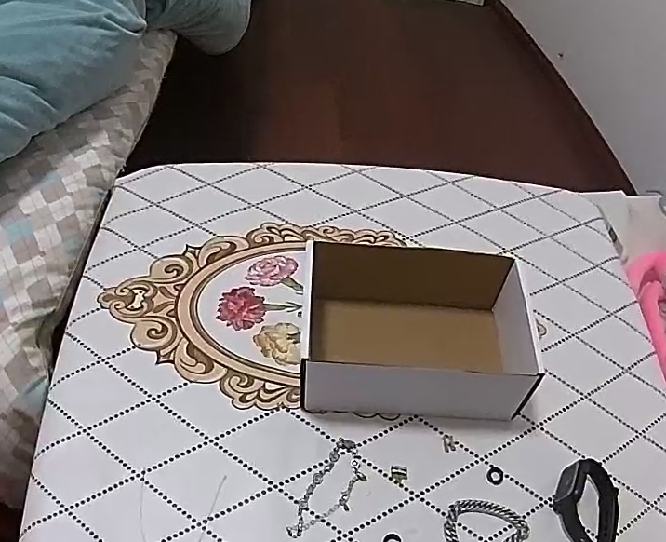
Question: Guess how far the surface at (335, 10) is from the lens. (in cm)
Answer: 212 cm

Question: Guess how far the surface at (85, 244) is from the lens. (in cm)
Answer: 58 cm

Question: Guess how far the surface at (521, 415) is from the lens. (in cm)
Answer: 45 cm

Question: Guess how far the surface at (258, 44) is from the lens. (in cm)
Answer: 187 cm

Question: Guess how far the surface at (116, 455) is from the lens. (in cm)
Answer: 40 cm

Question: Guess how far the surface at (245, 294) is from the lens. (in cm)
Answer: 52 cm

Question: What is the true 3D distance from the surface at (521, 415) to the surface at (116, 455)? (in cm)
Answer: 33 cm

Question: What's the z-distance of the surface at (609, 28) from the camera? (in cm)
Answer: 139 cm

